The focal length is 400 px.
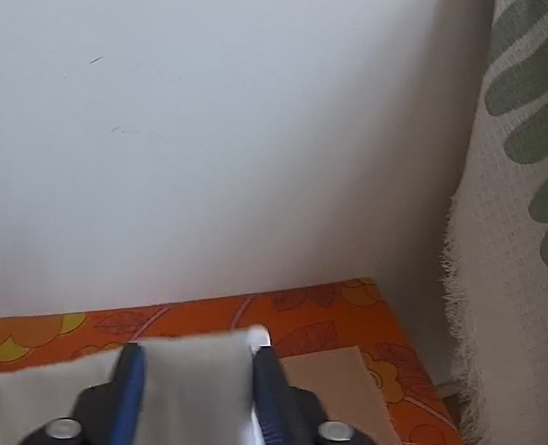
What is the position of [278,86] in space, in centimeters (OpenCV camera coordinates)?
(0.7, -10.6, 30.3)

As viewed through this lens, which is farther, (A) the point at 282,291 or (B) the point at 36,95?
(A) the point at 282,291

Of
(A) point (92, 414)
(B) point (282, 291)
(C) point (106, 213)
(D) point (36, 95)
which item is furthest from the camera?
(B) point (282, 291)

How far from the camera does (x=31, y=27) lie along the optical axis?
8.56 inches

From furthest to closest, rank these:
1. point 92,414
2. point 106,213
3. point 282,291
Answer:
point 282,291 → point 106,213 → point 92,414

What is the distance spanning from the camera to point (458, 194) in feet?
1.283

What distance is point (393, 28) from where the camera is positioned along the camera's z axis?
299 mm

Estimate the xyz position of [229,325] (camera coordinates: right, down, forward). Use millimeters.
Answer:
(-41, 99, 371)

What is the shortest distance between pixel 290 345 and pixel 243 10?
0.934ft

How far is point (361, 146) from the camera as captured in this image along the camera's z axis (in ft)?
1.165

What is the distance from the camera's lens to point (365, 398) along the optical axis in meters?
0.312

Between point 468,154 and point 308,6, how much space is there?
0.704 ft

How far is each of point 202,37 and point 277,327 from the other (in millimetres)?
264

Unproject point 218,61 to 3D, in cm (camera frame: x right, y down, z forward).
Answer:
(-3.7, -11.9, 27.8)

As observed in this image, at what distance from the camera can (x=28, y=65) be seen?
0.759ft

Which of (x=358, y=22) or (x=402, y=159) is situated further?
(x=402, y=159)

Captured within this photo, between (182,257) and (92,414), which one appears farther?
(182,257)

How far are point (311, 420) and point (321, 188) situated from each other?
0.970 ft

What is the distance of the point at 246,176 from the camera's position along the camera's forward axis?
339 millimetres

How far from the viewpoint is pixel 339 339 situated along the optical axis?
0.367 metres

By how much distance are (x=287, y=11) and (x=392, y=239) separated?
0.865ft

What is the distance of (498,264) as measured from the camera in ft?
1.081

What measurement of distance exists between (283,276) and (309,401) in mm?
319
